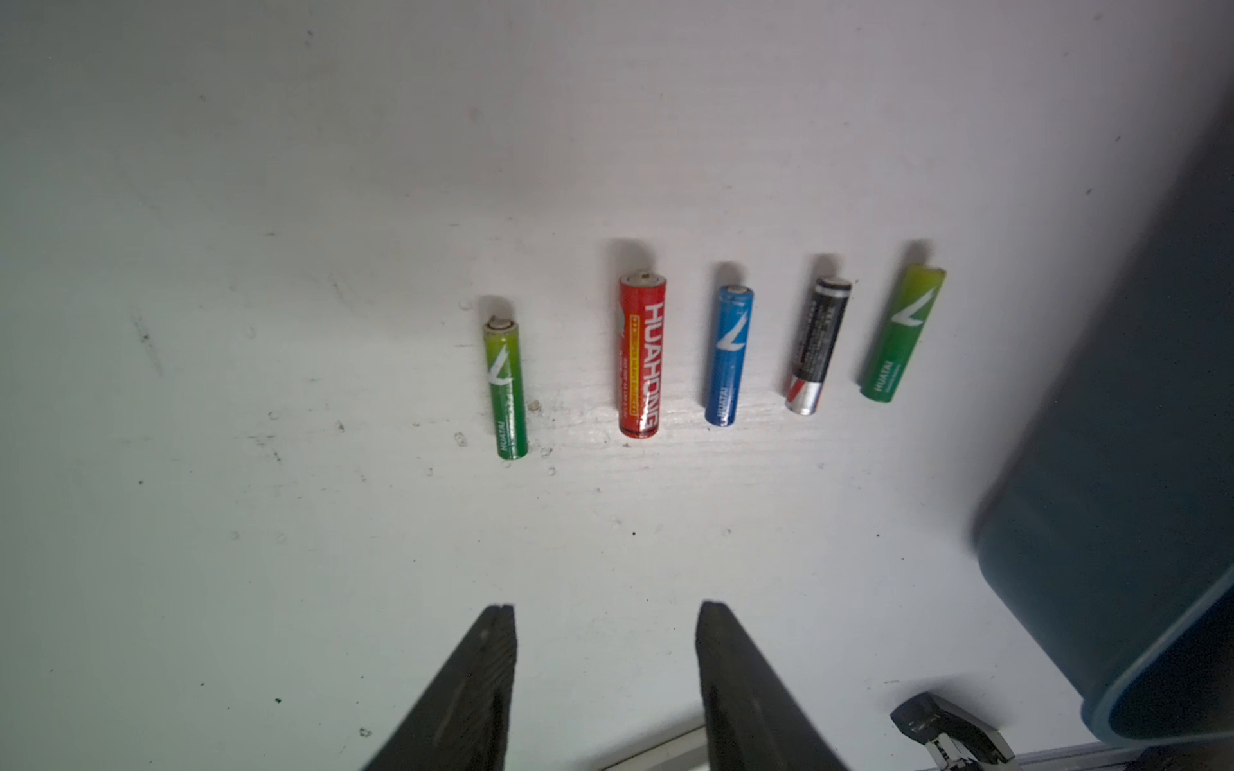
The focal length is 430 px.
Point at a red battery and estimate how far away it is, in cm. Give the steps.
Pixel: (640, 357)
Endpoints: (639, 437), (643, 271)
Span in pixels = √((643 − 639)² + (437 − 271)²) = 166 px
Real span ≈ 4.8 cm
Depth = focal length × real span / span in pixels = 430 × 4.8 / 166 = 12.4 cm
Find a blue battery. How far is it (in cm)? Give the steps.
Pixel: (734, 298)
Endpoints: (715, 424), (737, 285)
Span in pixels = √((737 − 715)² + (424 − 285)²) = 141 px
Real span ≈ 4.3 cm
Depth = focal length × real span / span in pixels = 430 × 4.3 / 141 = 13.1 cm
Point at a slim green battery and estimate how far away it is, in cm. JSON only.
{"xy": [919, 287], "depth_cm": 13.2}
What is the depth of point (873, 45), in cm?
10.9
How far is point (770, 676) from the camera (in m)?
0.072
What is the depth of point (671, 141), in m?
0.113
